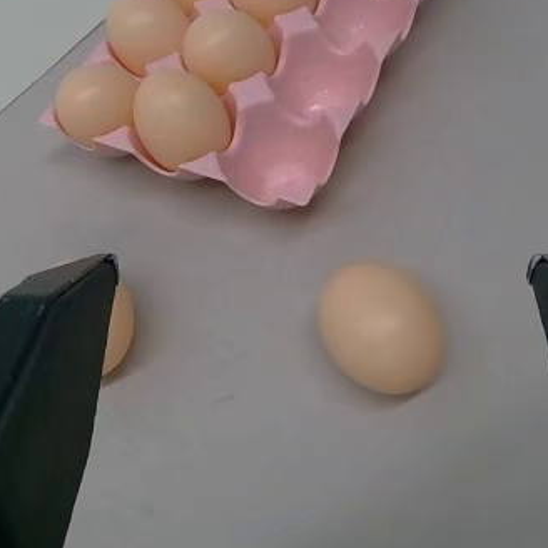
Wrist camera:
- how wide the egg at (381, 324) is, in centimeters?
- 4.3 centimeters.
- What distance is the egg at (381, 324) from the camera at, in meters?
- 0.212 meters.
